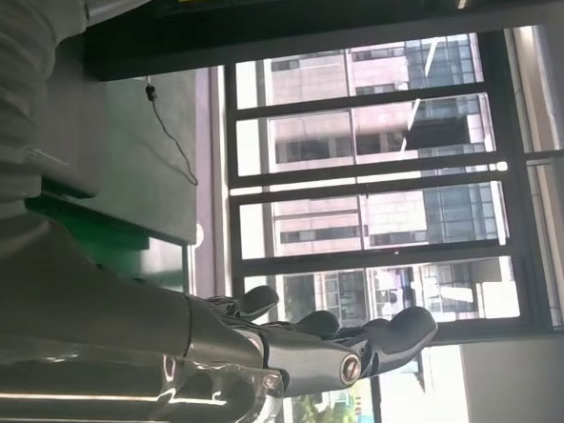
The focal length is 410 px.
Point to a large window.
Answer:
(377, 183)

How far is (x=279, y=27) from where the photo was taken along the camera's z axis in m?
0.475

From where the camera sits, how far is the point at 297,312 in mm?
2669

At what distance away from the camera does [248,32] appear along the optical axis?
0.481 metres

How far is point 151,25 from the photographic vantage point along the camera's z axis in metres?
0.502

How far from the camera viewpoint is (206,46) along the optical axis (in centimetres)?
48.9

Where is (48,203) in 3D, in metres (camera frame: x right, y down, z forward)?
(-0.273, -0.009, 0.507)

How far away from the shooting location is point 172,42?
19.47 inches

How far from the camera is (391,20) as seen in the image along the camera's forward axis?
17.64 inches

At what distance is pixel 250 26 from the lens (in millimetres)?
482

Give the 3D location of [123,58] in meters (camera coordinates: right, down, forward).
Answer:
(-0.185, -0.180, 0.502)
